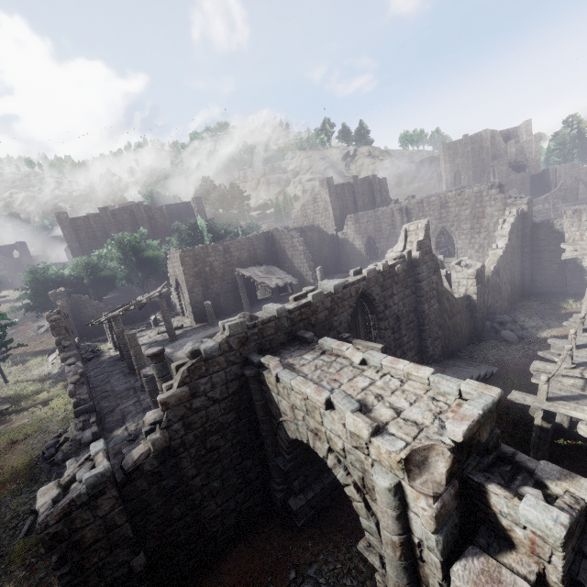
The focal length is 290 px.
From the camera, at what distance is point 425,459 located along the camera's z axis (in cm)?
436

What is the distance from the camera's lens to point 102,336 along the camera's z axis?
3033cm

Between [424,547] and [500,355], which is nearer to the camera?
[424,547]

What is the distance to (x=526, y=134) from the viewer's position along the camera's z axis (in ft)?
242

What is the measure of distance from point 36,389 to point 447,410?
2609 cm

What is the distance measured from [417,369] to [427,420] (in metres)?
1.23

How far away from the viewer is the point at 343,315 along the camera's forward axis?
10781mm

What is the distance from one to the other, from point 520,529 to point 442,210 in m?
27.1

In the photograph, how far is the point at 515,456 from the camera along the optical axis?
489 cm

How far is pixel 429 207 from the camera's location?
27469 mm

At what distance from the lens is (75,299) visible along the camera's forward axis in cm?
2953

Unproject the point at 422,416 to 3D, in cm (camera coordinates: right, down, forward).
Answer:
(219, 209, 498)

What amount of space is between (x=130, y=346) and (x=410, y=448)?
592 inches

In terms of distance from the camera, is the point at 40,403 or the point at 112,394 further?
the point at 40,403

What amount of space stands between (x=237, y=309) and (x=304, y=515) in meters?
22.7

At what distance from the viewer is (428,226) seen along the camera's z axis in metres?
13.6

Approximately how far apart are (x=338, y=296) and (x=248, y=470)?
618 centimetres

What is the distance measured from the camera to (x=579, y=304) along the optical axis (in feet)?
65.5

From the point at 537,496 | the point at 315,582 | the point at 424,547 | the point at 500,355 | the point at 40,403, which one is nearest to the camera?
the point at 537,496

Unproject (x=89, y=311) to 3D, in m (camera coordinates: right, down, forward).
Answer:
(-21.05, 1.85, 30.28)

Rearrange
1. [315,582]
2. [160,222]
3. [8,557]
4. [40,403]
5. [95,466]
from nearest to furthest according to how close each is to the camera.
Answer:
[95,466] < [315,582] < [8,557] < [40,403] < [160,222]

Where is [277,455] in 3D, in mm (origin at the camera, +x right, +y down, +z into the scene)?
(-466, 4701, 8523)
